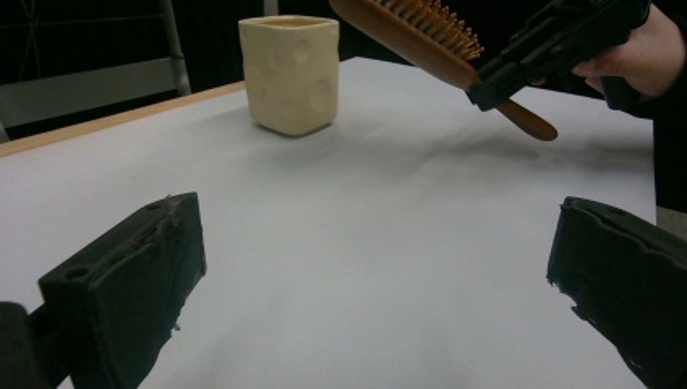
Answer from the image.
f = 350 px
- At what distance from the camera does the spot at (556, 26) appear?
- Somewhere near 29.4 centimeters.
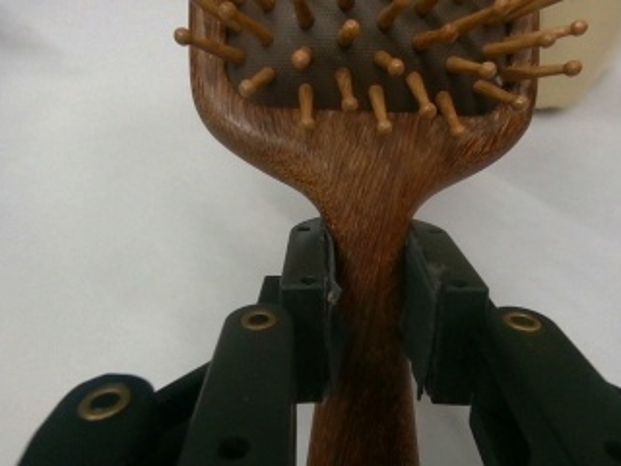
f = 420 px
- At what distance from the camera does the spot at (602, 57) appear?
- Somewhere near 18.6 centimeters.
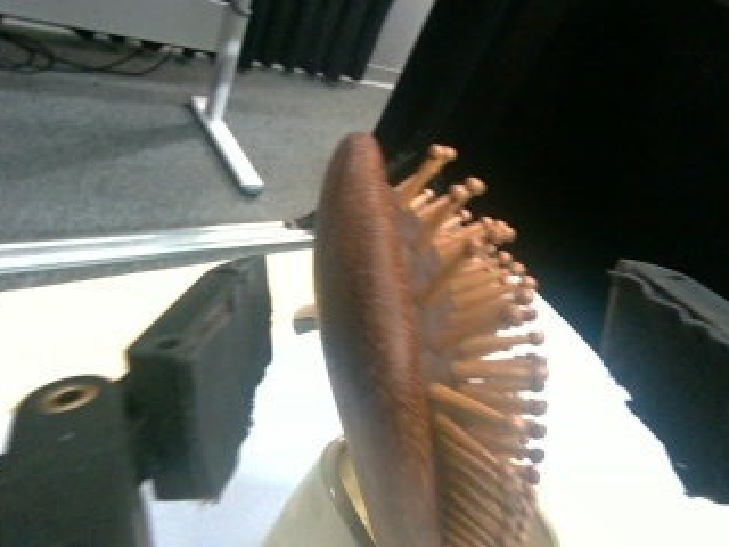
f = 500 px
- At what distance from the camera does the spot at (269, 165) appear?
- Somewhere near 166.9 centimeters.
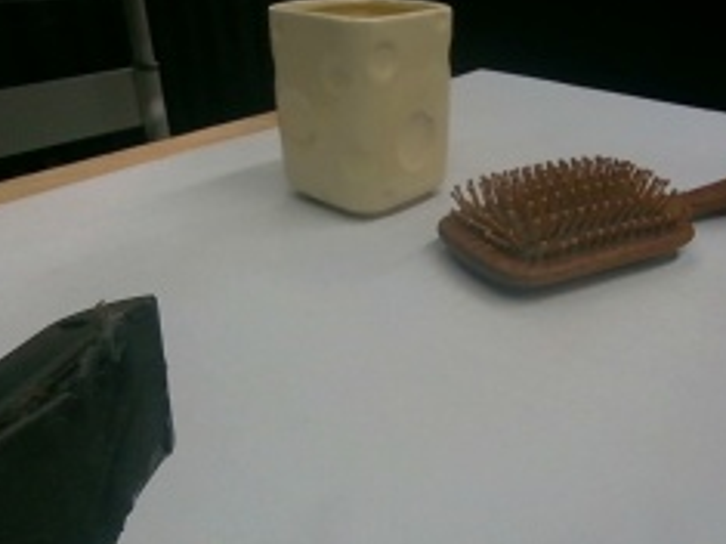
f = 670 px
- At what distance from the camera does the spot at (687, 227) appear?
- Somewhere near 34.2 centimeters.
